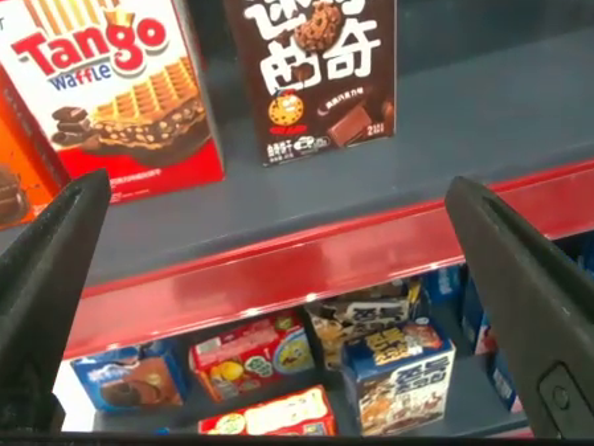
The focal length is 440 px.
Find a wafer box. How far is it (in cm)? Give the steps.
Pixel: (94, 49)
Edge pixels: (24, 99), (193, 59)
Apparent size = √((193 - 24)² + (99 - 59)²) = 174 px
Actual size ≈ 9.0 cm
Depth = focal length × actual size / apparent size = 440 × 9.0 / 174 = 22.8 cm
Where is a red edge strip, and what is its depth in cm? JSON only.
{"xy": [324, 261], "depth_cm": 24.0}
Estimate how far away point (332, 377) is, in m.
0.537
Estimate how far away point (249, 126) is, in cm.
31.3
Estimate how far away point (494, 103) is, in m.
0.284
